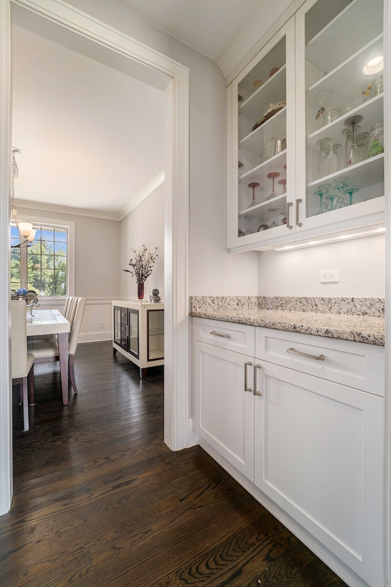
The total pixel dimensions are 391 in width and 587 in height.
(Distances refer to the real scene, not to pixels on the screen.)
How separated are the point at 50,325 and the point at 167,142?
175 centimetres

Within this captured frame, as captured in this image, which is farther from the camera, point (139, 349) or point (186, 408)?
point (139, 349)

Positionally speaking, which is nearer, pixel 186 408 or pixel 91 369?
pixel 186 408

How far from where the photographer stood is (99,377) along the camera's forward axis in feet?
9.90

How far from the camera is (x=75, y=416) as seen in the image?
2074 millimetres

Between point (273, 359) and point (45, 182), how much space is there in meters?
4.36

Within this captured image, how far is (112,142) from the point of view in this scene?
2897mm

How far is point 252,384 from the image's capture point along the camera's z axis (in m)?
1.19

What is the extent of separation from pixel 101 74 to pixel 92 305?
410cm

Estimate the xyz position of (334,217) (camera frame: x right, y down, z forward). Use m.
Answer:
(0.65, -0.36, 1.19)

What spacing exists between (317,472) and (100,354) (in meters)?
3.82

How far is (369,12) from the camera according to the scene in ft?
3.65

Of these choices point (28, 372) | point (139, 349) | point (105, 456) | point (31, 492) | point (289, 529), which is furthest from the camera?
point (139, 349)

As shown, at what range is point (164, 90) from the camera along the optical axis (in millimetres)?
1720

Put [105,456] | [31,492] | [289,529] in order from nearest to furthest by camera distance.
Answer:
1. [289,529]
2. [31,492]
3. [105,456]

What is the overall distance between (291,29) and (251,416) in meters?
2.01

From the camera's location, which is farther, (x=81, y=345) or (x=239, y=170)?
(x=81, y=345)

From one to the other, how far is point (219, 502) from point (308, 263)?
1415 millimetres

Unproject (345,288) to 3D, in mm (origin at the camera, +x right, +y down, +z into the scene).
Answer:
(840, -26, 1418)

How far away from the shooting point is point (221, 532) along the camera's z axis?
1071 millimetres

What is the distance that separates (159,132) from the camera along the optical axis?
2.74 metres

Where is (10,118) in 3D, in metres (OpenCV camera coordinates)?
(-0.87, -0.83, 1.20)

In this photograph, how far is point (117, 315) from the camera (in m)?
4.01
